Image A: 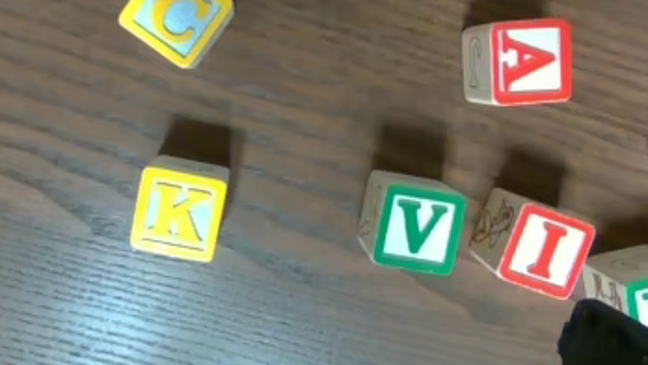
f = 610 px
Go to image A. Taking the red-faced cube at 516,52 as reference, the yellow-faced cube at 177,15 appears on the left side in the photo.
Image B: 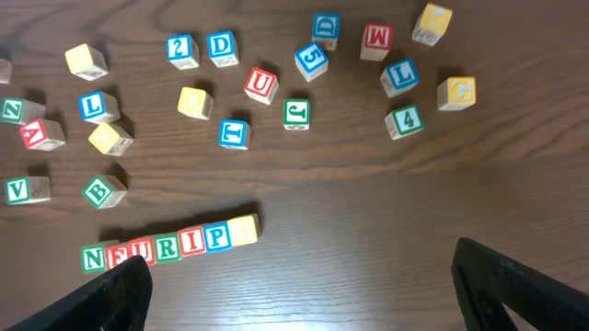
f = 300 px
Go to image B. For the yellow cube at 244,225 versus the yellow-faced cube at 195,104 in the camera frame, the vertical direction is down.
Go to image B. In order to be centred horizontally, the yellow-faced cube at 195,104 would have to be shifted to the right.
